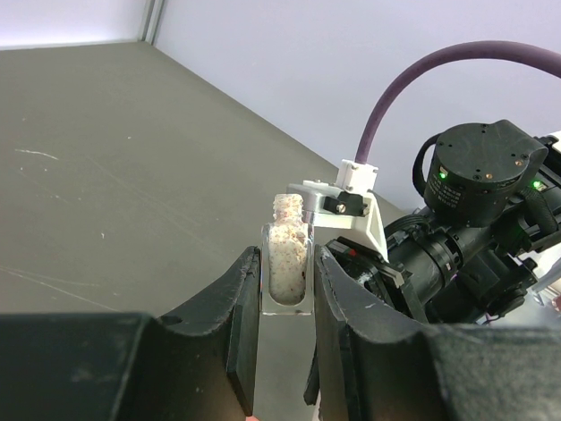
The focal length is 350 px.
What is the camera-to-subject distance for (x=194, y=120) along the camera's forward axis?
24.35 inches

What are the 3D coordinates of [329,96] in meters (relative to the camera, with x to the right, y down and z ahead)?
(0.101, -0.235, 0.715)

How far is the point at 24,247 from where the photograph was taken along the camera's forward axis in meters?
0.311

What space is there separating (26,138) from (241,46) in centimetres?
47.1

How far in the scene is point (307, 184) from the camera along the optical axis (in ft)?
0.772

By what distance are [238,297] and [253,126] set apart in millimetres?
648

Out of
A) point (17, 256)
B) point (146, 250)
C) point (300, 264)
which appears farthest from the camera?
point (146, 250)

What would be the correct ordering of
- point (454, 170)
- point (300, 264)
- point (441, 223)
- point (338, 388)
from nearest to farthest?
1. point (338, 388)
2. point (300, 264)
3. point (454, 170)
4. point (441, 223)

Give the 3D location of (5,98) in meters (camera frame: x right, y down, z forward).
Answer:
(-0.344, -0.140, 0.437)

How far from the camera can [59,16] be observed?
1.925 feet

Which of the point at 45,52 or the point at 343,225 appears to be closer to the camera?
the point at 343,225

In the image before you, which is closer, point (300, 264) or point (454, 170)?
point (300, 264)

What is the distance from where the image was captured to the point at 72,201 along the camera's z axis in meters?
0.371

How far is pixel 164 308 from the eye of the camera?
330 mm

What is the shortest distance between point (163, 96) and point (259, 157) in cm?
20.5

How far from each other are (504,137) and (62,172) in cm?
42.9

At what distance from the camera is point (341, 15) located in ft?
2.109

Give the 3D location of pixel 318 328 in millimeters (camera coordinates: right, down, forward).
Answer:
(12, 37, 109)

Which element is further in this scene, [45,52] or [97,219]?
[45,52]

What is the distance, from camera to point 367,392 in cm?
5.4

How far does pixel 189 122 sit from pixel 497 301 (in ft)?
1.743

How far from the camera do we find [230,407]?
74 millimetres

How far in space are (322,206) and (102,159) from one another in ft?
1.105
